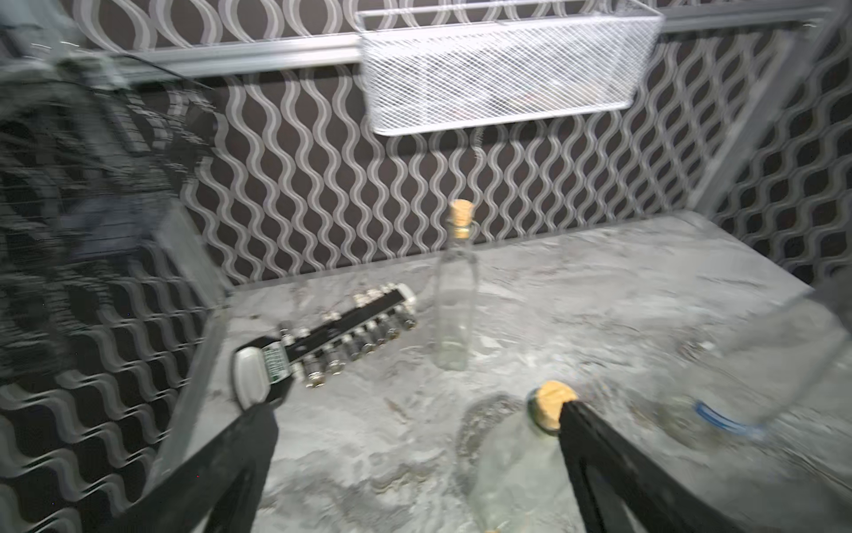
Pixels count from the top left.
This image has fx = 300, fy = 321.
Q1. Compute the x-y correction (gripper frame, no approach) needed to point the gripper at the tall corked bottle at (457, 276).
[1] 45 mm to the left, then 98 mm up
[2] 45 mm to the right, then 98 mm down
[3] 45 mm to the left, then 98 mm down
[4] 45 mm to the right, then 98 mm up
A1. [2] 45 mm to the right, then 98 mm down

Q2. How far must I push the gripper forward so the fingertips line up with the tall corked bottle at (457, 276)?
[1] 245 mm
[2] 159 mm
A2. [1] 245 mm

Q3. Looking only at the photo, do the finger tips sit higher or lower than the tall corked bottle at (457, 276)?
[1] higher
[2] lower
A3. [2] lower

